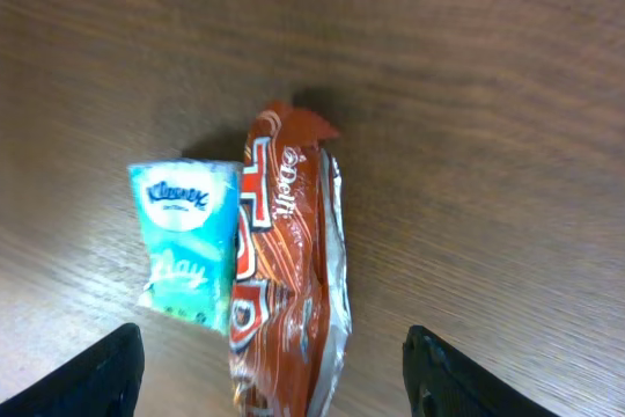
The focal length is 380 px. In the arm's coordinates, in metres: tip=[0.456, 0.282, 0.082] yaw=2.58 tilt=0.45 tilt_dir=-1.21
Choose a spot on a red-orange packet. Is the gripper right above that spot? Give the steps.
Red-orange packet: pixel (291, 317)
Spot straight below the gripper: (322, 277)
Offset right in the picture ≈ -0.011 m
Offset up in the picture ≈ -0.016 m
Picture right, in the arm's axes = (cos(yaw), sin(yaw)) = (cos(2.58), sin(2.58)) = (-0.846, 0.533)
Picture up, in the arm's axes = (-sin(yaw), cos(yaw)) = (-0.533, -0.846)
Move = offset right × picture right + offset up × picture up = -0.011 × (-0.846, 0.533) + (-0.016) × (-0.533, -0.846) = (0.018, 0.008) m
Target = tip + move = (0.456, 0.282) + (0.018, 0.008) = (0.474, 0.290) m
Length of the move = √(0.018² + 0.008²) = 0.01970 m
Lined up (within 0.02 m)? 0.01970 < 0.02, so yes
